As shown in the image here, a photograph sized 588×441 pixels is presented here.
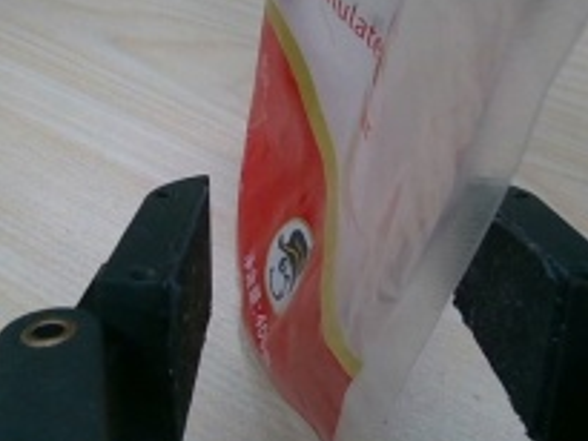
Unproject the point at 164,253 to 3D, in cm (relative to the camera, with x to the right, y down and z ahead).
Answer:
(-1.6, 0.4, 7.8)

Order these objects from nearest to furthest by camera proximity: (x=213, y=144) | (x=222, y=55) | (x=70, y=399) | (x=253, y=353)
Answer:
(x=70, y=399) < (x=253, y=353) < (x=213, y=144) < (x=222, y=55)

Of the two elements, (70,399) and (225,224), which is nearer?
(70,399)

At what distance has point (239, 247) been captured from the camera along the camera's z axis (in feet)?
0.565

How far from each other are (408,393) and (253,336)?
43 millimetres

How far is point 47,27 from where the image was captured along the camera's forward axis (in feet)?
0.835

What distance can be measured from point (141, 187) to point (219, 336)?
0.061 metres

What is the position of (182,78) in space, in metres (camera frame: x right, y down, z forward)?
(-0.043, -0.055, 0.237)

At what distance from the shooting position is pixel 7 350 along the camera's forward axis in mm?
65

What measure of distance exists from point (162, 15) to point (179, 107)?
0.060 metres

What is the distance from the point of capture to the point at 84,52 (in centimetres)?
24.5

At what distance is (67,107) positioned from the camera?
225 mm

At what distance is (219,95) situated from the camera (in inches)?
9.14

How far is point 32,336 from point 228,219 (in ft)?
0.422

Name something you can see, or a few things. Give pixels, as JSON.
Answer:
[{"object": "bag", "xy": [391, 58]}]

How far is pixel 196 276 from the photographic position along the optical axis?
85mm

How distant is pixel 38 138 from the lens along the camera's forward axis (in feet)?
0.705

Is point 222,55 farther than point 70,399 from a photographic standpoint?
Yes
